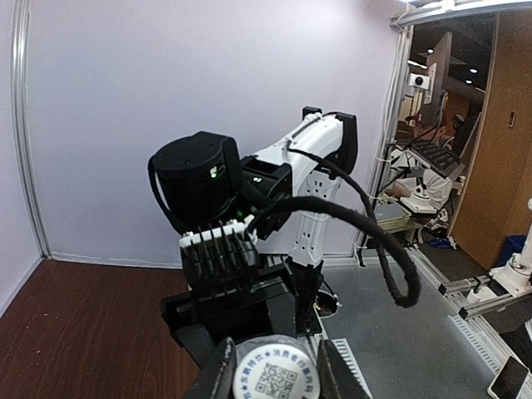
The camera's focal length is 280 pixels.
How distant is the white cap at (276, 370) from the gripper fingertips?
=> 1.5 cm
